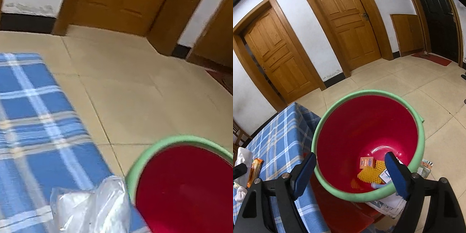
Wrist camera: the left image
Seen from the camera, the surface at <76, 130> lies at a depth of 29 centimeters.
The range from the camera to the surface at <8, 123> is 26 centimeters.
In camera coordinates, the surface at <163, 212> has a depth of 48 centimeters.
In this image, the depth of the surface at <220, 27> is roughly 216 centimeters.
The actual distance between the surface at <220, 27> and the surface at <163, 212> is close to 209 centimeters.
